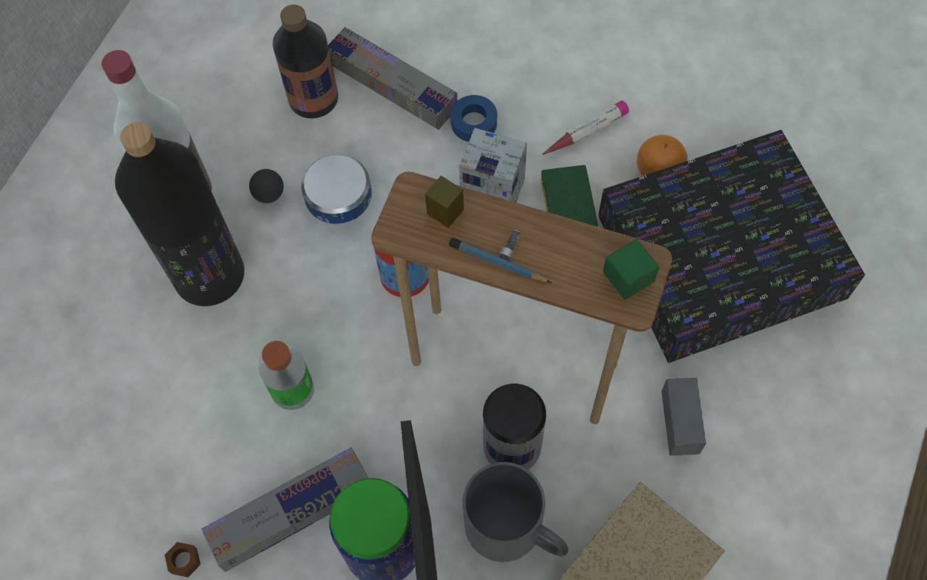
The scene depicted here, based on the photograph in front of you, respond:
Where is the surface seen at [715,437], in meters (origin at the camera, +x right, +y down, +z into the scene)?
(0.287, 0.168, 1.262)

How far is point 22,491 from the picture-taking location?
125.2cm

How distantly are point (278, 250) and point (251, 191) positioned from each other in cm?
8.1

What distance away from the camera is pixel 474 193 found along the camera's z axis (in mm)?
1056

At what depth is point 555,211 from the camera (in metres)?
1.361

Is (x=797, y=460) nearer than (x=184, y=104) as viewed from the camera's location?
Yes

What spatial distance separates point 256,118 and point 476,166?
0.328 meters

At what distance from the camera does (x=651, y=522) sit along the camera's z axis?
1.143 meters

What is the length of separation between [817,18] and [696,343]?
53.3 centimetres

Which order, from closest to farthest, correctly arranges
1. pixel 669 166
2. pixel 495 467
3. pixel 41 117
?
pixel 495 467 < pixel 669 166 < pixel 41 117

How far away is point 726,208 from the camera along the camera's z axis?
4.290 ft

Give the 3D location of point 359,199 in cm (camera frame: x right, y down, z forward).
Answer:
(-12.8, -11.2, 136.3)

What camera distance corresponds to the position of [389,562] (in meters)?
1.099

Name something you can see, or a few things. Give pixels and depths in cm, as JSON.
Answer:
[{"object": "nut", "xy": [174, 554], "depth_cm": 120.8}, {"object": "pencil", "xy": [496, 260], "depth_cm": 101.7}]

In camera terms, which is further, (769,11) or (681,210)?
(769,11)

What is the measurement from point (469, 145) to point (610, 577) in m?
0.526

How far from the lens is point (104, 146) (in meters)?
1.442

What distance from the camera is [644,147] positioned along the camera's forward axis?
4.492ft
